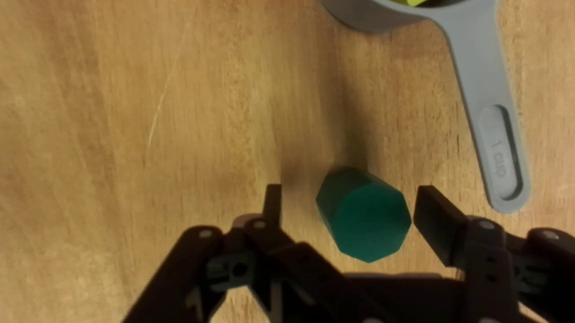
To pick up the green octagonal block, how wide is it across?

0.050 m

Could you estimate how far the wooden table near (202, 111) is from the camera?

0.177 m

